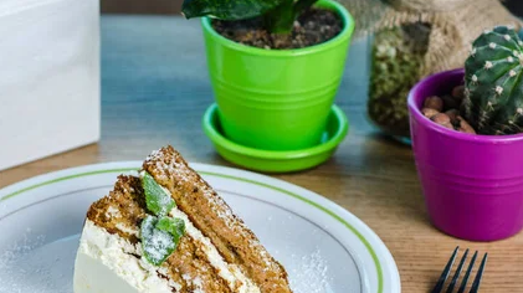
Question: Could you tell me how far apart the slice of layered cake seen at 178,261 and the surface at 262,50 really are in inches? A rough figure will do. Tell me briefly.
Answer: It comes to 6 inches.

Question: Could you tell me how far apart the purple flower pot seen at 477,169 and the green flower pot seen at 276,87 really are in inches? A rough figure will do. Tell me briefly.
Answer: It comes to 5 inches.

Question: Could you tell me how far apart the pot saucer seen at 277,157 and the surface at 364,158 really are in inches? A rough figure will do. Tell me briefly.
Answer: It comes to 2 inches.

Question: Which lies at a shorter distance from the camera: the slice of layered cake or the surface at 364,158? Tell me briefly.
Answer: The slice of layered cake is nearer.

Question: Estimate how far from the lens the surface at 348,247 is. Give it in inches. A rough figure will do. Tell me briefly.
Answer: 31 inches.

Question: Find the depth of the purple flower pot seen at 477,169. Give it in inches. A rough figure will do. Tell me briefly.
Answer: Estimated at 31 inches.

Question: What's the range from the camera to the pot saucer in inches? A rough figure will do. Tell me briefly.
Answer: Roughly 34 inches from the viewpoint.

